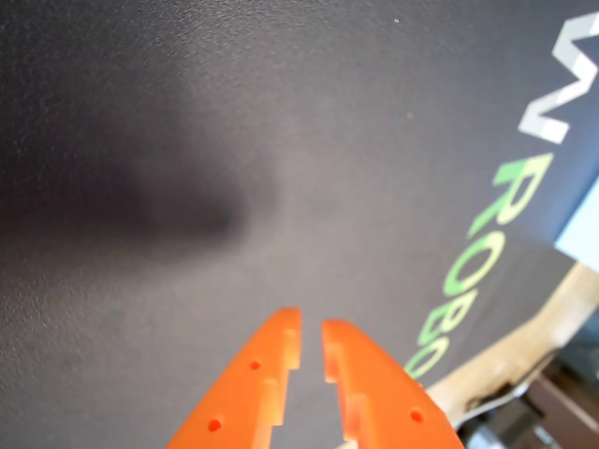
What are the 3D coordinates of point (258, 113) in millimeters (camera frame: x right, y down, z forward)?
(-17, -56, 116)

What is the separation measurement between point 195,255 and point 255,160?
65mm

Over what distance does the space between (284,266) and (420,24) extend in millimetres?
173

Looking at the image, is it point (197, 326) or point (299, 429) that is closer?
point (197, 326)

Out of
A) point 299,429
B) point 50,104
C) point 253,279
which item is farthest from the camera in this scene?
point 299,429

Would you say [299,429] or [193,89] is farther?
[299,429]

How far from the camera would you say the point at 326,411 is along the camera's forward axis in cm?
31.9

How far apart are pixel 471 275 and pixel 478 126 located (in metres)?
0.227

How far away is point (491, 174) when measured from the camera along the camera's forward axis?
0.238 metres

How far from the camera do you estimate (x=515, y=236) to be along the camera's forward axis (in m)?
0.335

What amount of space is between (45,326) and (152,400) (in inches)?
3.86

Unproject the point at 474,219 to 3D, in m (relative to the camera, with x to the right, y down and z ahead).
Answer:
(0.208, -0.006, 0.264)

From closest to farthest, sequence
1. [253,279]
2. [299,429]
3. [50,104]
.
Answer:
[50,104] < [253,279] < [299,429]

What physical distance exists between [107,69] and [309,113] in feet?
0.295

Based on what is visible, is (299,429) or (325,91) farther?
(299,429)

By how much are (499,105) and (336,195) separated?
0.566ft

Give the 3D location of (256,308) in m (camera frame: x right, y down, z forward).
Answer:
(-0.027, 0.064, 0.175)

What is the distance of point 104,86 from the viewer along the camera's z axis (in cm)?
8.8

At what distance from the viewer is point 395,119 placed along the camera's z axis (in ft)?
0.509

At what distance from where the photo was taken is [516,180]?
0.873 feet

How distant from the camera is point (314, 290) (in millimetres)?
196

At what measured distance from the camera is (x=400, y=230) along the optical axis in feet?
0.697

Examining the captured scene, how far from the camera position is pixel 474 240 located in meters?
0.288
